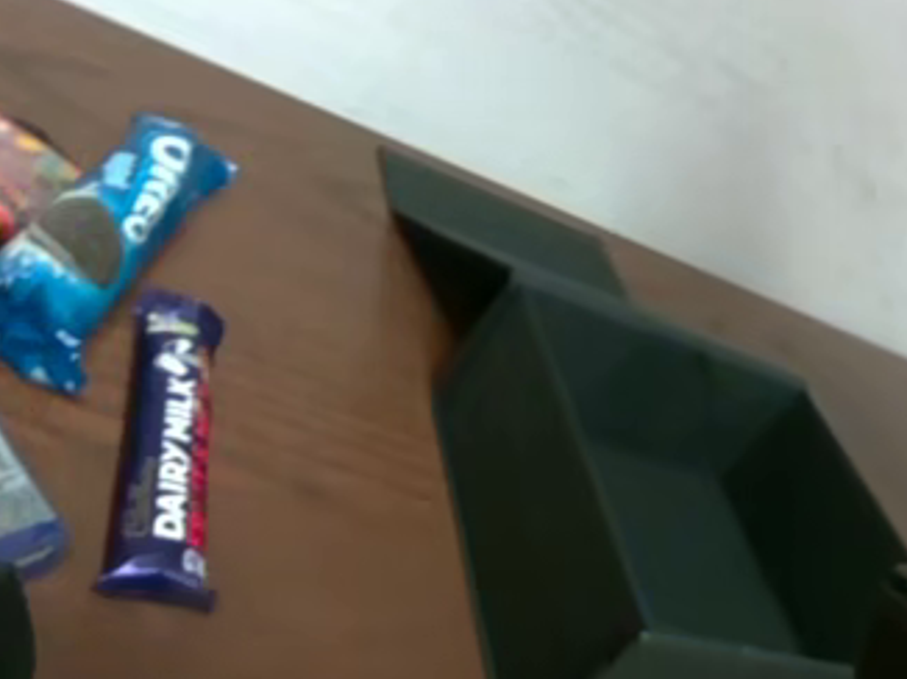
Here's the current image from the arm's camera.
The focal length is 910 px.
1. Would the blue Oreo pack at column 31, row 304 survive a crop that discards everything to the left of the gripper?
no
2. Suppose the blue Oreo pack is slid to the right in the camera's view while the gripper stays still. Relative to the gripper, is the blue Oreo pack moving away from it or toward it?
toward it
